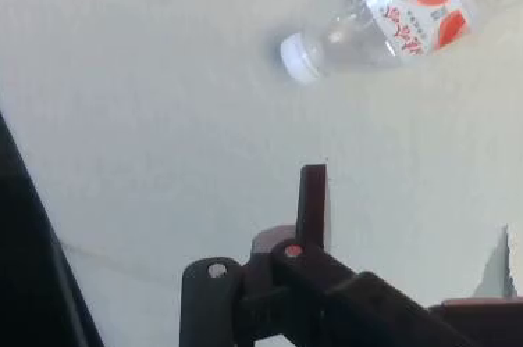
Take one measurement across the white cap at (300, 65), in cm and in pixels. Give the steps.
Actual size ≈ 3.1 cm
Endpoints: (286, 37), (309, 82)
Apparent size = √((309 - 286)² + (82 - 37)²) = 51 px
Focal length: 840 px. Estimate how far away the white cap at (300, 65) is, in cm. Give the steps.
Distance = focal length · actual size / apparent size = 840 · 3.1 / 51 = 51.1 cm
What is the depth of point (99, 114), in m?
0.623
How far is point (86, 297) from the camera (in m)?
0.760
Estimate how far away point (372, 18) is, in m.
0.506
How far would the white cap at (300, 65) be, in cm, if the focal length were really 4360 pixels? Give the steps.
Distance = focal length · actual size / apparent size = 4360 · 3.1 / 51 = 265.0 cm
